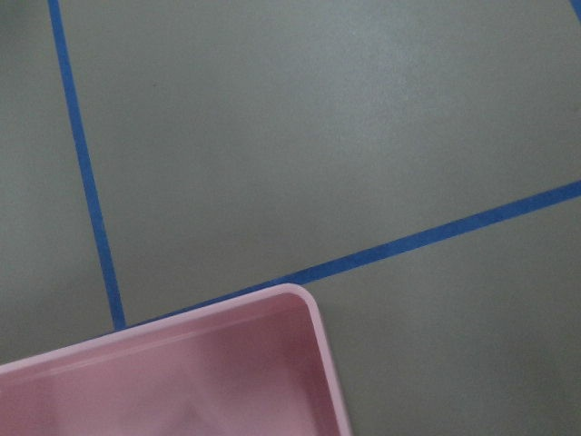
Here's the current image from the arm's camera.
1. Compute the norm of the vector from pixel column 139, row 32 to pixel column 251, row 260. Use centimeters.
23.0 centimeters
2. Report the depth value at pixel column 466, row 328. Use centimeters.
29.2 centimeters
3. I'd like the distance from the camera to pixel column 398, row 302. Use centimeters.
30.1 centimeters
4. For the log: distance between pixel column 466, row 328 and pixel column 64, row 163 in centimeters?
34.8 centimeters
